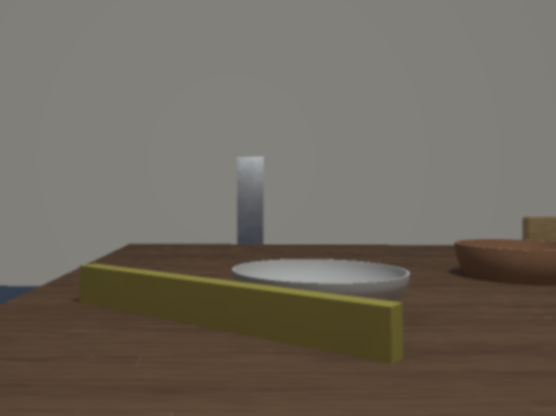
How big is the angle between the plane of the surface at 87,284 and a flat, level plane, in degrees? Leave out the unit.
90

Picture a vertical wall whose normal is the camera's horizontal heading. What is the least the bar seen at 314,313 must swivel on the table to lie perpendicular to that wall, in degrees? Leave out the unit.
56

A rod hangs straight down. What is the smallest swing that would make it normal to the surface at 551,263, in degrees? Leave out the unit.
79

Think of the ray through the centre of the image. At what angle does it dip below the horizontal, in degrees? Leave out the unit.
2

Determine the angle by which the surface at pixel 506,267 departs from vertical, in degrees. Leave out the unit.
17

